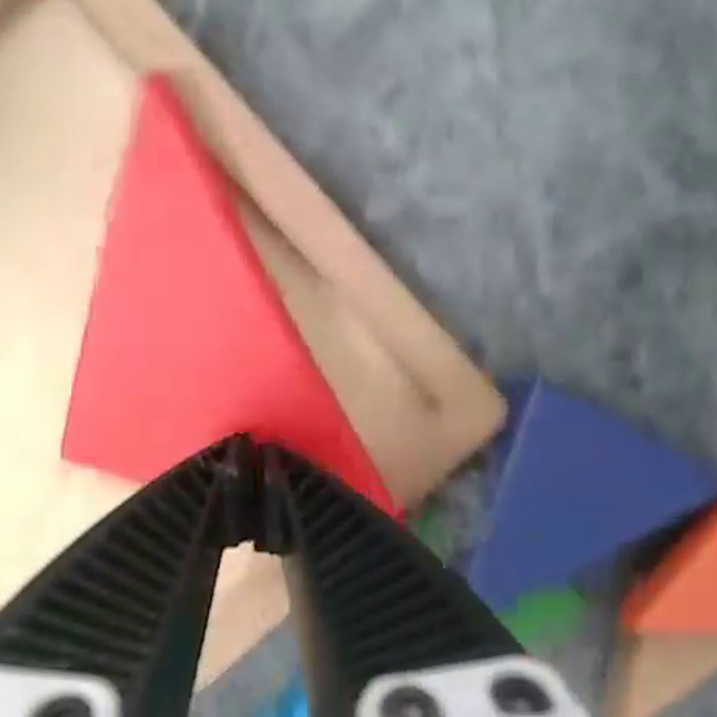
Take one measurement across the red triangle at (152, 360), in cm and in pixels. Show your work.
Physical size ≈ 4.3 cm
Endpoints: (70, 403), (279, 296)
Size in the image = sqrt((279 - 70)^2 + (403 - 296)^2) = 235 px
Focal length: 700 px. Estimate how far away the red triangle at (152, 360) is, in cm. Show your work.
Depth = focal length * physical size / size in the image = 700 * 4.3 / 235 = 12.8 cm
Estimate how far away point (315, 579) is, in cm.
9.2
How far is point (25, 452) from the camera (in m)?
0.134
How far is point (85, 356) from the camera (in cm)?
12.6
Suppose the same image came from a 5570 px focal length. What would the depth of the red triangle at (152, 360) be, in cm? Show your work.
Depth = focal length * physical size / size in the image = 5570 * 4.3 / 235 = 101.9 cm
